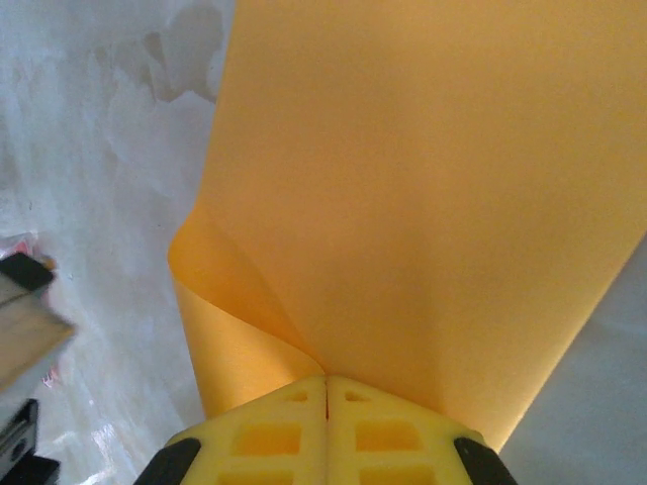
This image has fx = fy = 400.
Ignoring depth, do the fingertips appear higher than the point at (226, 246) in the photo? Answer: no
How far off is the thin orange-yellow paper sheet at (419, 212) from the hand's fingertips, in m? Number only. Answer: 0.049
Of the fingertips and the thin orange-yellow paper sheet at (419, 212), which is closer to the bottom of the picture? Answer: the fingertips
